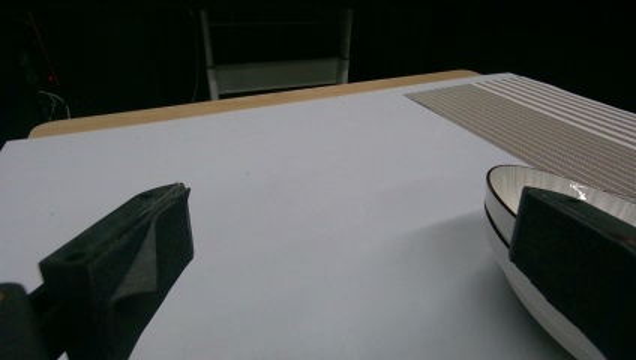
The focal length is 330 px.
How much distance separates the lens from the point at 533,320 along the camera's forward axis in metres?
0.203

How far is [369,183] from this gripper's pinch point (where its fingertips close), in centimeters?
20.8

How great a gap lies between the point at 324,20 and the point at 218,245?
1.688 m

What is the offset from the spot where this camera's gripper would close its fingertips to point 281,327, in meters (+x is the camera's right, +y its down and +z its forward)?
(-0.031, 0.079, 0.077)

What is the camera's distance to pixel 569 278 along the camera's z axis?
0.074 meters

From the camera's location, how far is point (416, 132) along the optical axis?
0.410 m

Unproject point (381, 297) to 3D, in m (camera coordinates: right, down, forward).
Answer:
(0.041, 0.076, 0.211)

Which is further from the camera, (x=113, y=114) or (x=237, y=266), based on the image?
(x=113, y=114)

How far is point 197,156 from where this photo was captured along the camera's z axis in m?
0.343

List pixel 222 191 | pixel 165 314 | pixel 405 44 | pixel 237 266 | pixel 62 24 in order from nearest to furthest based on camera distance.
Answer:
pixel 165 314 < pixel 237 266 < pixel 222 191 < pixel 62 24 < pixel 405 44

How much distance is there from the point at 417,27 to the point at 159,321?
5.719 ft

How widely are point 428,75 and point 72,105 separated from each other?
161.8 cm

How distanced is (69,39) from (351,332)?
1.738 metres

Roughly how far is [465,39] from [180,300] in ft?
4.770

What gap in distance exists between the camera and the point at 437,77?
25.66 inches

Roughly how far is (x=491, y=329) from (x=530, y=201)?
0.150 metres

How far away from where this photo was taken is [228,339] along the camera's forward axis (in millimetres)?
183

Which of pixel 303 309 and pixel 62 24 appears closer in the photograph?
pixel 303 309

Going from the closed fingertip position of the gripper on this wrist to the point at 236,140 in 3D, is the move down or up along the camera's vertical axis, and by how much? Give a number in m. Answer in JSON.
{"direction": "up", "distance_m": 0.054}

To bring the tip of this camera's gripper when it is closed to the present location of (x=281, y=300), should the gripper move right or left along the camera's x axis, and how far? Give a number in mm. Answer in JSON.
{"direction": "left", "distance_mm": 33}

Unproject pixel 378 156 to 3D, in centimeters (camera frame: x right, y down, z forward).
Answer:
(6.6, -2.6, 35.9)

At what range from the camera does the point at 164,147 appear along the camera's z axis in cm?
35.6

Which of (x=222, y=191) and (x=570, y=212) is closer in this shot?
(x=570, y=212)

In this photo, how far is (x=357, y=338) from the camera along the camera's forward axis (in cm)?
18.8

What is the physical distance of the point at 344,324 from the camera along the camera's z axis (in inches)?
7.66

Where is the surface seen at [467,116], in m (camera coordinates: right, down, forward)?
(0.210, -0.090, 0.457)

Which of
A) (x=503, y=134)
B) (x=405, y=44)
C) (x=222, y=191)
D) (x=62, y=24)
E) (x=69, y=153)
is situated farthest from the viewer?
(x=405, y=44)
